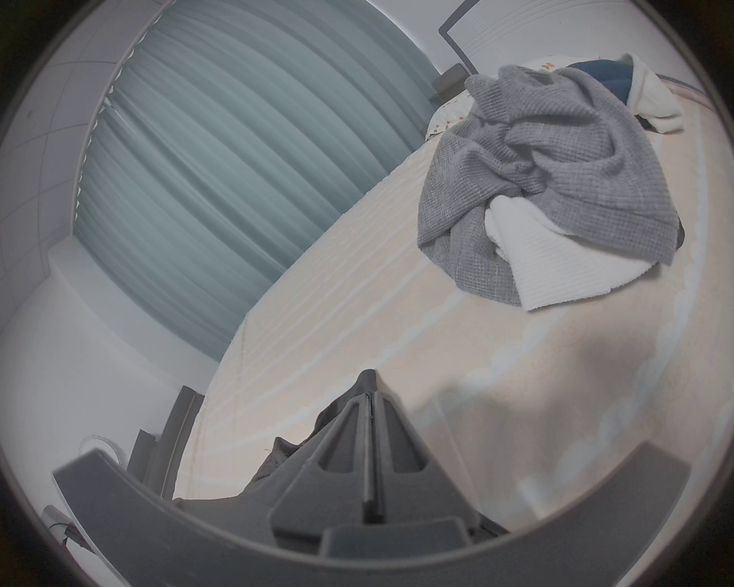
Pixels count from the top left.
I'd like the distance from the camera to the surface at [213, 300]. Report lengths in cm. Maybe 150.2 cm.
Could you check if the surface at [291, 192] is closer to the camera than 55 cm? No
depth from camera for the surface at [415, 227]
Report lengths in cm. Maybe 32.8 cm.
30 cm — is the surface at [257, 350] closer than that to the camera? No
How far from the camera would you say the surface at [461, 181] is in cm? About 14.9 cm.
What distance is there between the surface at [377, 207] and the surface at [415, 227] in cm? It's about 30.0 cm.
